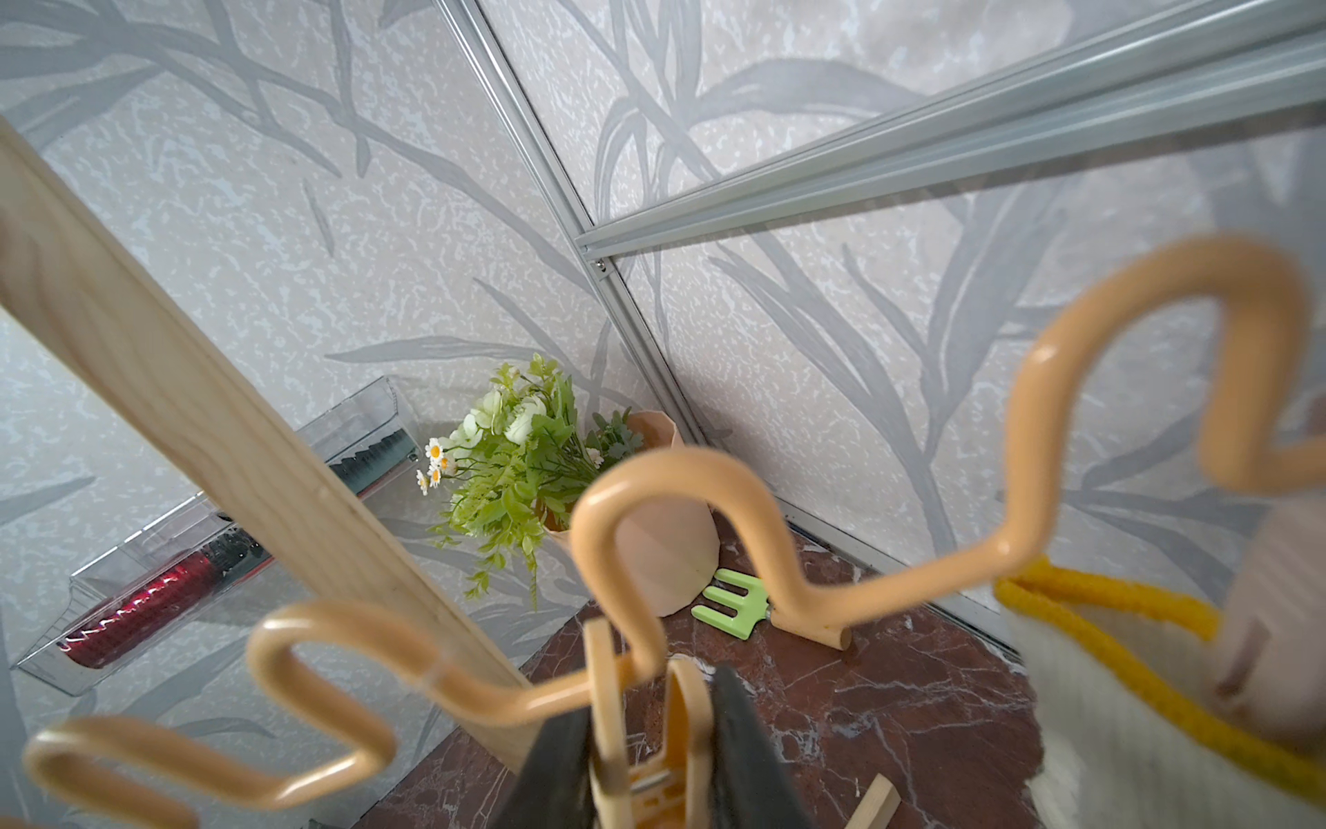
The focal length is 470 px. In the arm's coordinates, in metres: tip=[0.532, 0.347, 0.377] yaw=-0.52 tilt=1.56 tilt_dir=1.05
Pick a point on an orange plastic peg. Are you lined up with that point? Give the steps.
Orange plastic peg: at (690, 718)
Where the gripper would land if it went straight down: (650, 683)
Offset right in the image ≈ 0.010 m
Offset up in the image ≈ -0.014 m
Image right, in the arm's axes = (cos(yaw), sin(yaw)) = (cos(-0.52), sin(-0.52)) = (0.868, -0.497)
Image up, in the arm's axes = (-sin(yaw), cos(yaw)) = (0.497, 0.868)
Move = offset right * image right + offset up * image up = 0.010 * (0.868, -0.497) + (-0.014) * (0.497, 0.868) = (0.002, -0.017) m
New position = tip + move = (0.532, 0.347) + (0.002, -0.017) = (0.534, 0.330) m
Length of the move = sqrt(0.002^2 + (-0.017)^2) = 0.017 m
Lined up (within 0.02 m)? 0.017 < 0.02, so yes
